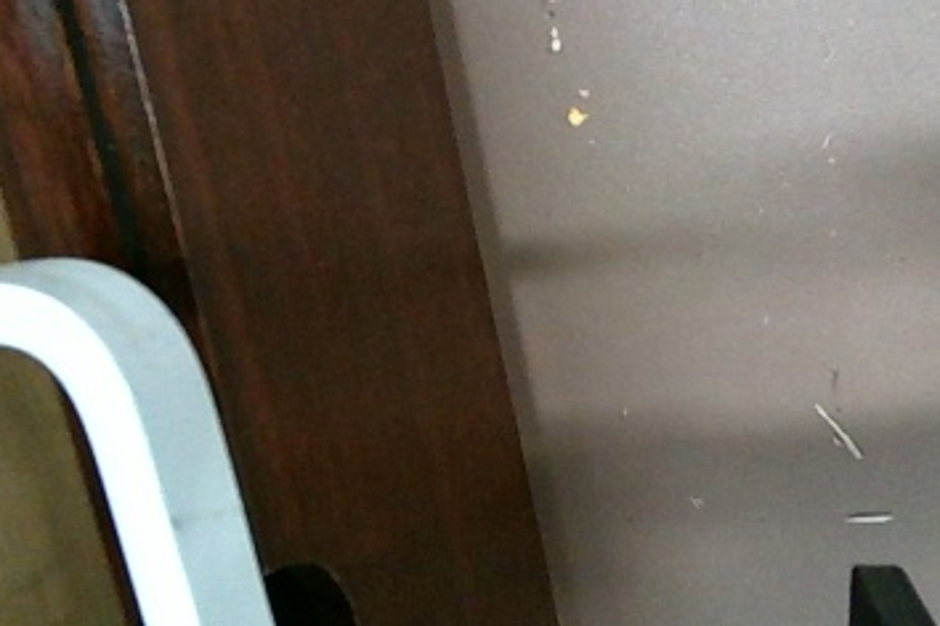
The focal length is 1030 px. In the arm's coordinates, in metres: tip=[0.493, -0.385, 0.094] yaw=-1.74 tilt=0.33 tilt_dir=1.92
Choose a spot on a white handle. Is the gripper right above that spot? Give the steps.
White handle: pixel (155, 507)
Going straight down, the gripper lands at: (690, 350)
Offset right in the image ~ -0.027 m
Offset up in the image ~ 0.040 m (as if seen from straight overhead; perspective puts the point's pixel below the landing spot)
Image right, in the arm's axes = (cos(yaw), sin(yaw)) = (cos(-1.74), sin(-1.74)) = (-0.168, -0.986)
Image up, in the arm's axes = (-sin(yaw), cos(yaw)) = (0.986, -0.168)
Move = offset right * image right + offset up * image up = -0.027 * (-0.168, -0.986) + 0.040 * (0.986, -0.168) = (0.044, 0.020) m
Target = tip + move = (0.493, -0.385) + (0.044, 0.020) = (0.537, -0.365) m
Length of the move = sqrt(0.044**2 + 0.020**2) = 0.048 m
Lined up (within 0.02 m)? 0.048 >= 0.02, so no
